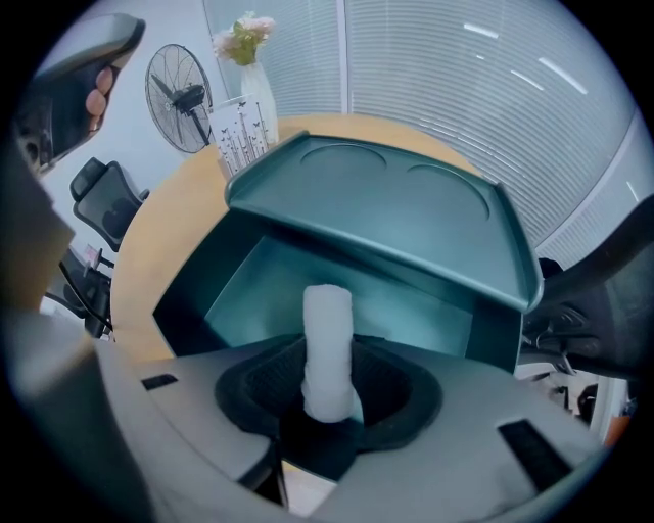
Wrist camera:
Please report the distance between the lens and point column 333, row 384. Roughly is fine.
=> 4 inches
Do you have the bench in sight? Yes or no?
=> no
